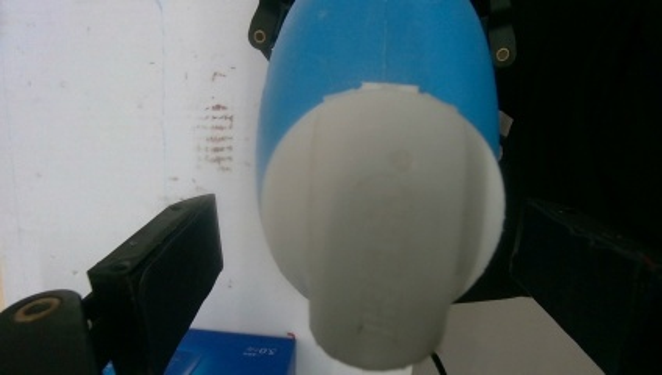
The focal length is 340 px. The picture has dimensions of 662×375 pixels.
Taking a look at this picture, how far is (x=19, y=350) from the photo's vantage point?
0.063 m

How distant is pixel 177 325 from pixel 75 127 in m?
0.386

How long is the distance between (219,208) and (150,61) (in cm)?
17.3

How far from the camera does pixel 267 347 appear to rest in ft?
1.245

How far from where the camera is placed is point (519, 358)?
42.67 inches

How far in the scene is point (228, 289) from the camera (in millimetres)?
397

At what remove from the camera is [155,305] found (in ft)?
0.271

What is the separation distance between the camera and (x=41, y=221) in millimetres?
396

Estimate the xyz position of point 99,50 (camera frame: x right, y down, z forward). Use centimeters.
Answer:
(-24.9, -14.7, 36.0)

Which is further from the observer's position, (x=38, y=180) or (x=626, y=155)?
(x=38, y=180)

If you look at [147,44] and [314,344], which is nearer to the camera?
[147,44]

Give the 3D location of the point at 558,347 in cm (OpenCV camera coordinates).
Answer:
(72.5, 51.1, 107.5)

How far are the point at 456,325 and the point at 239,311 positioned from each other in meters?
0.885

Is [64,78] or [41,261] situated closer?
[64,78]

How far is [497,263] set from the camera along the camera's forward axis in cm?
45.4

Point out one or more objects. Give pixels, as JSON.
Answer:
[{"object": "white cap", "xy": [383, 241]}]

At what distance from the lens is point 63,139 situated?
0.378 meters

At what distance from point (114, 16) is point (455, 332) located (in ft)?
3.752
